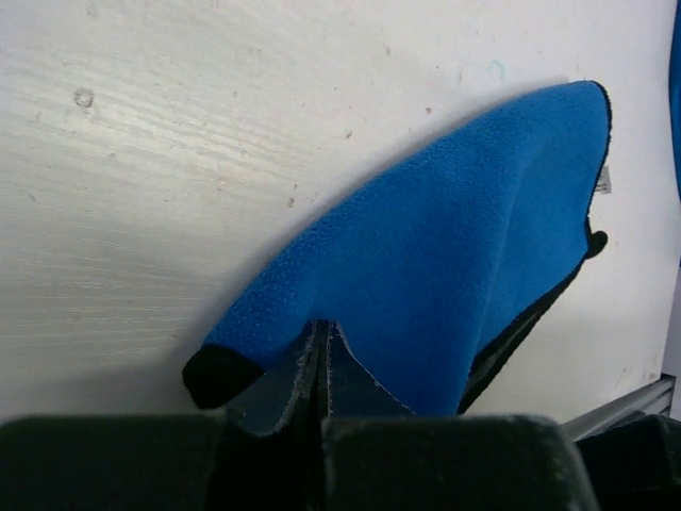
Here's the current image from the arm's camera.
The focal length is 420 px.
In this photo, does the point at (398, 162) lie less than 0.3 metres from the point the shot was taken from? (yes/no)
yes
Give me the range from the camera to the point at (39, 190). Roughly is fine. Answer in a sentence.
The point at (39, 190) sits 0.10 metres from the camera.
How far off is the point at (260, 383) from whoever took this picture? Roughly is fine. Answer in a sentence.
The point at (260, 383) lies at roughly 0.09 metres from the camera.
Which object lies further away from the lens, the point at (46, 368) or the point at (216, 154)? Answer in a sentence.
Checking the point at (46, 368) against the point at (216, 154), the farther from the camera turns out to be the point at (216, 154).
